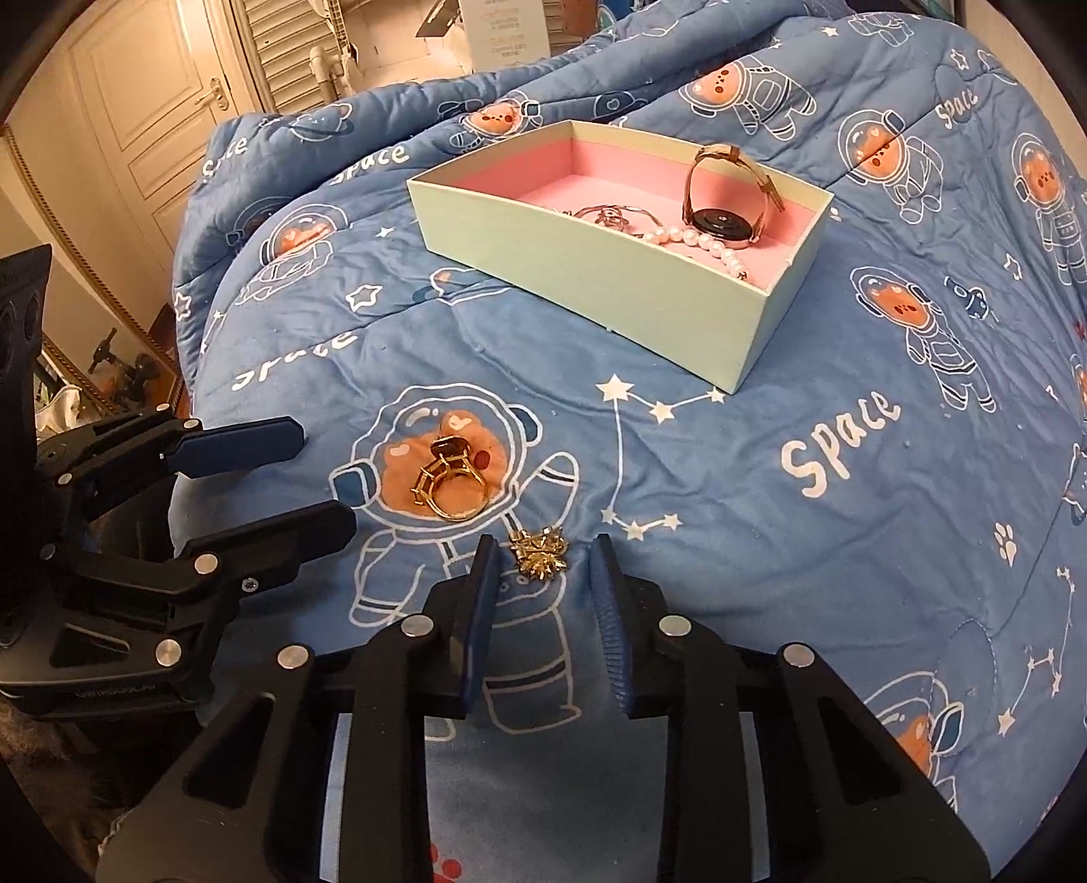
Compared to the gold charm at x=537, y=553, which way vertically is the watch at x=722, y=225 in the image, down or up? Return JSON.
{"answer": "up"}
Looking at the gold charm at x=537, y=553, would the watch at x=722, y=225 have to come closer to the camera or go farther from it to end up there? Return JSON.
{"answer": "closer"}
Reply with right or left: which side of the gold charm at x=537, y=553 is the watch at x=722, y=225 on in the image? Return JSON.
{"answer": "right"}
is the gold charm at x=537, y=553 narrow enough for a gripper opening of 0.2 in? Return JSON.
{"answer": false}
